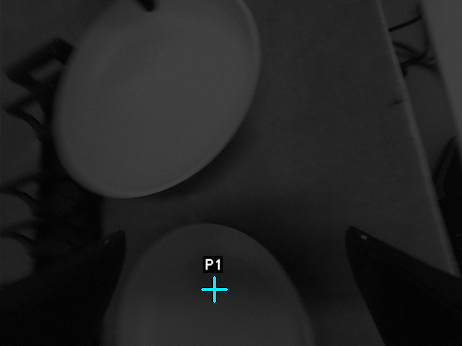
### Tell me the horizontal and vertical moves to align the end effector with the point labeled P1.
22 mm to the left; 146 mm down.

